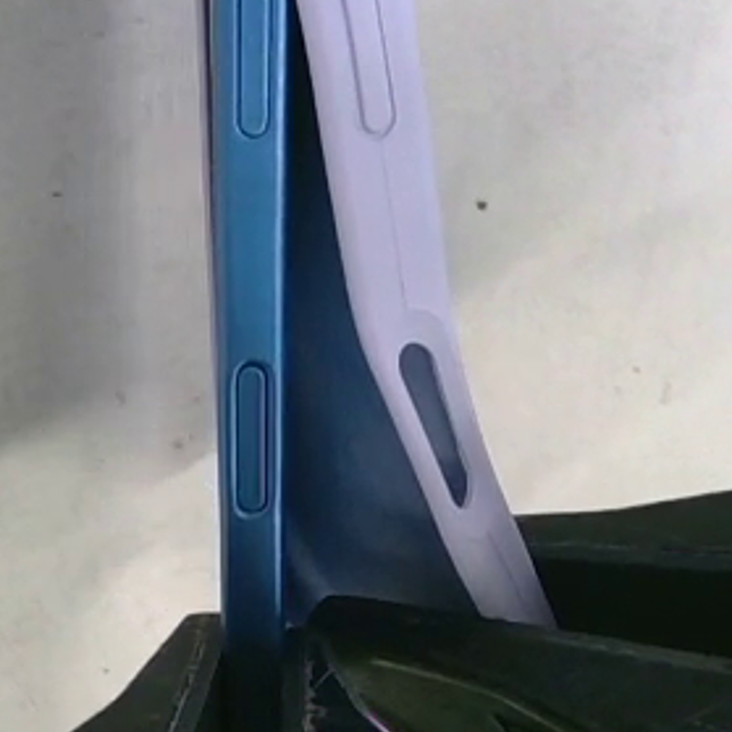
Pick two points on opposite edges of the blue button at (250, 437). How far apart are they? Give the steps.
Actual size ≈ 1.7 cm
Endpoints: (250, 366), (250, 512)
Apparent size = 512 - 366 = 146 px
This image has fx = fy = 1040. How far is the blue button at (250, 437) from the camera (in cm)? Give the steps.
Depth = focal length · actual size / apparent size = 1040 · 1.7 / 146 = 12.1 cm
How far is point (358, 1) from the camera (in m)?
0.098
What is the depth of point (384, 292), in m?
0.110
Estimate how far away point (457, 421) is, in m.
0.119
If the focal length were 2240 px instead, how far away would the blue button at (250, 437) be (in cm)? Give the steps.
Depth = focal length · actual size / apparent size = 2240 · 1.7 / 146 = 26.1 cm
